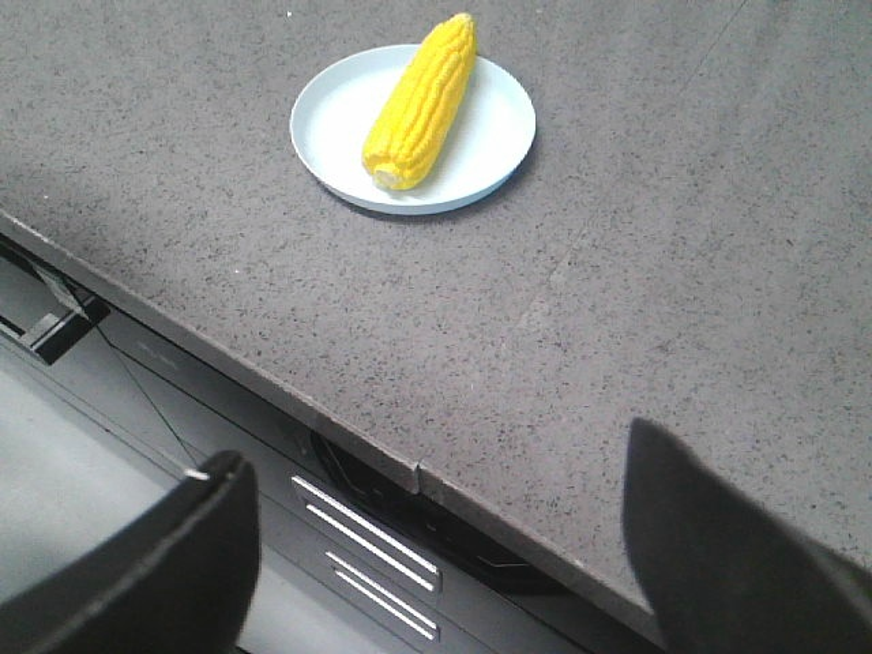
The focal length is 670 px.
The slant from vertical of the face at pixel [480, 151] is 86 deg.
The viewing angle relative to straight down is 34 deg.
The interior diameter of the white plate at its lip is 17cm.
